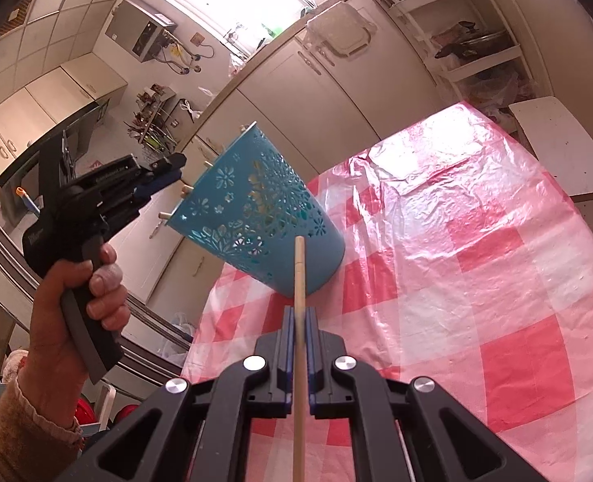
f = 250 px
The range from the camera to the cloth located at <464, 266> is 15.6 centimetres.
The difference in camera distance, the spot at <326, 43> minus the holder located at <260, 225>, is 54.3 centimetres.
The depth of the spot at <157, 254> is 118.4 centimetres.
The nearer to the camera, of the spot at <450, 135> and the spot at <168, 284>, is the spot at <450, 135>.
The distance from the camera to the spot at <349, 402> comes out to 6.2 centimetres.
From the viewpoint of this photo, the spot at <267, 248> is 22.1 centimetres away.
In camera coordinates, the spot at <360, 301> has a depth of 20.9 centimetres.
